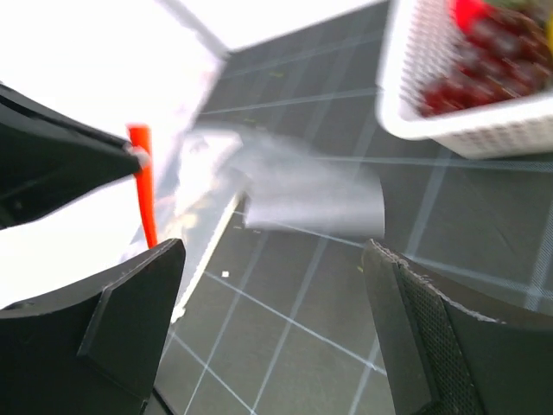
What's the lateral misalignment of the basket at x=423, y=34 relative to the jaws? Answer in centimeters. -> right by 14.8 cm
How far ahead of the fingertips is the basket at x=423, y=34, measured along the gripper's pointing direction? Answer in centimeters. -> about 26.9 cm
